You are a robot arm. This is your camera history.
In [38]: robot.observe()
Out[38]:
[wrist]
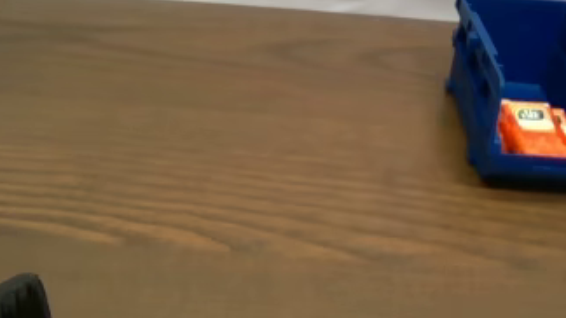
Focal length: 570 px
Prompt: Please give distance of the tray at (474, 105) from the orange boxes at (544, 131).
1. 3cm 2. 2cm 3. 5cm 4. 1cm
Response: 3. 5cm

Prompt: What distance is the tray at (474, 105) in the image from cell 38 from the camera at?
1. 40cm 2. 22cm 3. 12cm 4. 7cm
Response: 1. 40cm

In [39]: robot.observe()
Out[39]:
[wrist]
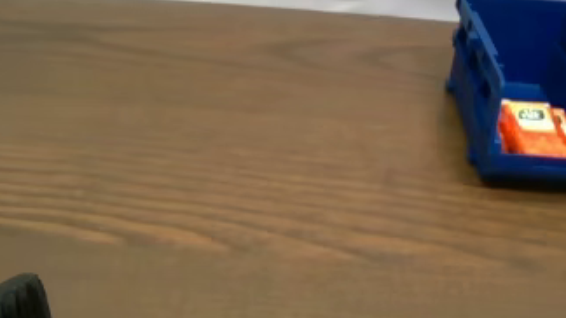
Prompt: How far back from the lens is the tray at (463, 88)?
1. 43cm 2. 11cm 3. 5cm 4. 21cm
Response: 1. 43cm

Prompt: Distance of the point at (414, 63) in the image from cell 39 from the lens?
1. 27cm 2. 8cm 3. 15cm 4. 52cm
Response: 4. 52cm

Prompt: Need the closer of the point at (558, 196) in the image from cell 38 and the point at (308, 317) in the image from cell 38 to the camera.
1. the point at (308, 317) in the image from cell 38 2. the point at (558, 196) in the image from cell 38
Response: 1. the point at (308, 317) in the image from cell 38

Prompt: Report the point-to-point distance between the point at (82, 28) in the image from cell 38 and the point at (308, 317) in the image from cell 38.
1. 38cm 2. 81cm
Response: 1. 38cm

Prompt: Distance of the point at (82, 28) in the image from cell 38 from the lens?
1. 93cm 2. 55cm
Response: 2. 55cm

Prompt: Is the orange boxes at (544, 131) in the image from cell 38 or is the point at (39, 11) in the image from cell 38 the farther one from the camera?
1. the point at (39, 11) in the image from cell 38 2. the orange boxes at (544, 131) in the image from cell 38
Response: 1. the point at (39, 11) in the image from cell 38

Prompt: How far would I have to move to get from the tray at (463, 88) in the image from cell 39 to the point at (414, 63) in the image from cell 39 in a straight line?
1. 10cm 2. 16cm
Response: 1. 10cm

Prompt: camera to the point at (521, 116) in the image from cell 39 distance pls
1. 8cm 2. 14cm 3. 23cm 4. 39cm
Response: 4. 39cm

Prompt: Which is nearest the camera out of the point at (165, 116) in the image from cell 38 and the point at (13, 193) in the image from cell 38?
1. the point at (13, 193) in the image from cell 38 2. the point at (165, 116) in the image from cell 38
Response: 1. the point at (13, 193) in the image from cell 38

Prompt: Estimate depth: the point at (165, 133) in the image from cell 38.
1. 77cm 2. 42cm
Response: 2. 42cm

